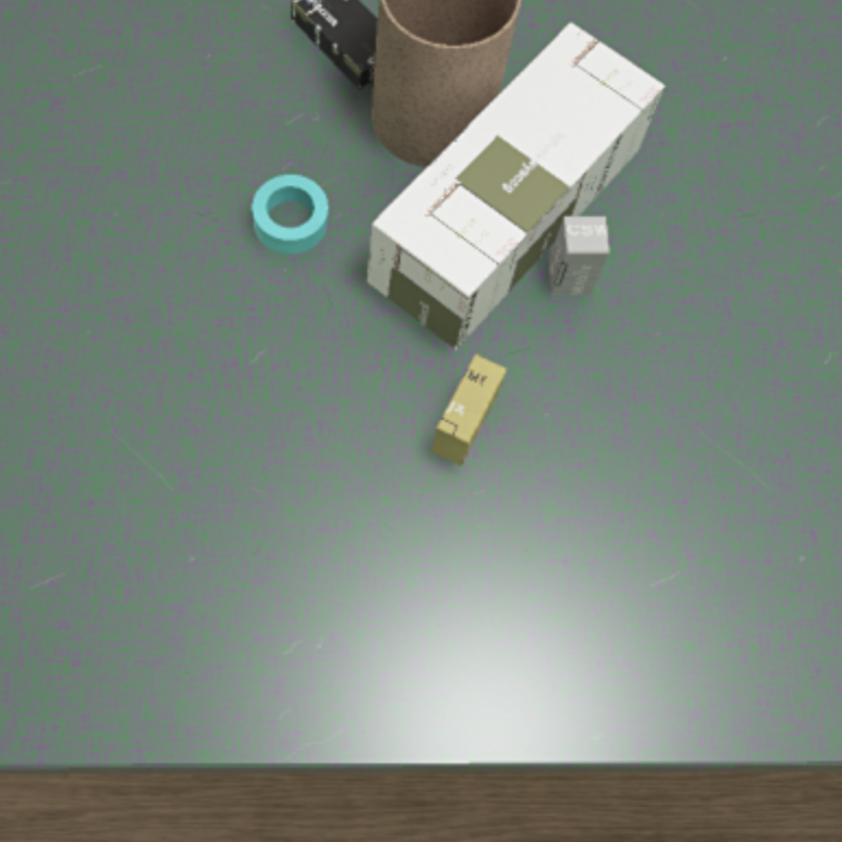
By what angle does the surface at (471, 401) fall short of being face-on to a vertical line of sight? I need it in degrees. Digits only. 1
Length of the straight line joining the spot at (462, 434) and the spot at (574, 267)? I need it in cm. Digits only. 14
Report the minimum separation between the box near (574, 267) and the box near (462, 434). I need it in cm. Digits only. 8
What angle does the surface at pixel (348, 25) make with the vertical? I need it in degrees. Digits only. 90
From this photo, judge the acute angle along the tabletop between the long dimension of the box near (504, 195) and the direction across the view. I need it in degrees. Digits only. 51
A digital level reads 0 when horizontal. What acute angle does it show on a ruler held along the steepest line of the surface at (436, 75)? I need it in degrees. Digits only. 90
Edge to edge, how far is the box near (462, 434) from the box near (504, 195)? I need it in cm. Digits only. 2
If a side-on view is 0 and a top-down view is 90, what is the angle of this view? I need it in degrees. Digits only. 67
